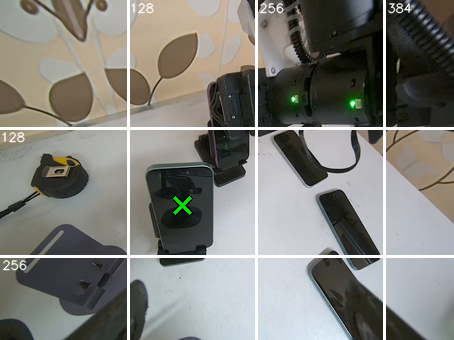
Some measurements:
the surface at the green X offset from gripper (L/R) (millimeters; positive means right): -76
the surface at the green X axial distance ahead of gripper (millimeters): 143
